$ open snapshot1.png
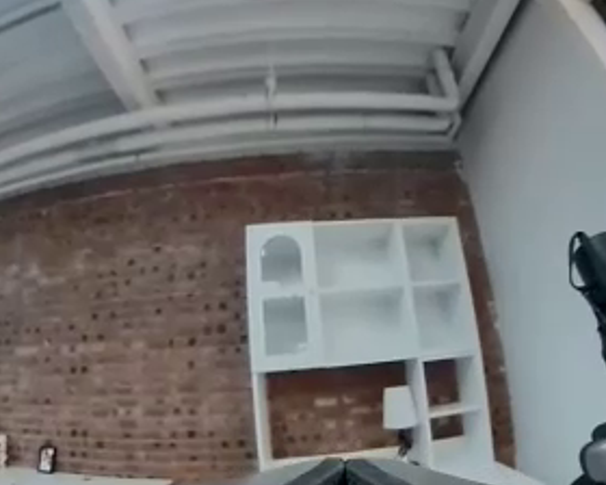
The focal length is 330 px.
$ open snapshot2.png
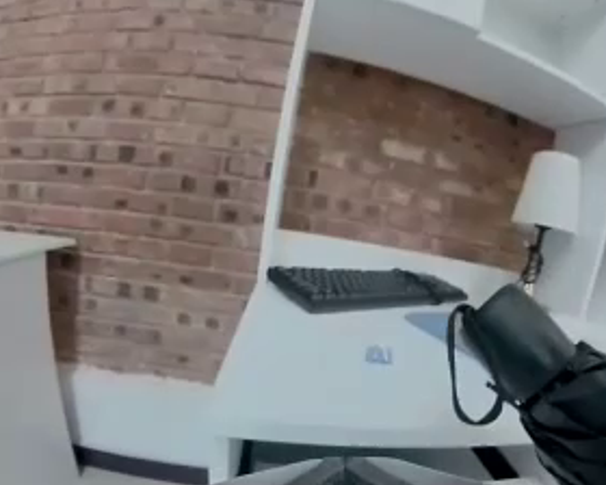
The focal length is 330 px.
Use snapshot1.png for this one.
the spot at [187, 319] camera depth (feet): 5.3
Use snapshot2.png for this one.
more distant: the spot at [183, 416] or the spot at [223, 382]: spot at [183, 416]
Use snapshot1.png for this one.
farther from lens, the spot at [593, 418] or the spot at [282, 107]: spot at [282, 107]
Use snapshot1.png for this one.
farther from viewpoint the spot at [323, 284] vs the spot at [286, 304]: spot at [323, 284]
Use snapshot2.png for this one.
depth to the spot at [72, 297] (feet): 2.7
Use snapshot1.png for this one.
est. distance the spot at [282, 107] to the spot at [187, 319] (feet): 3.8
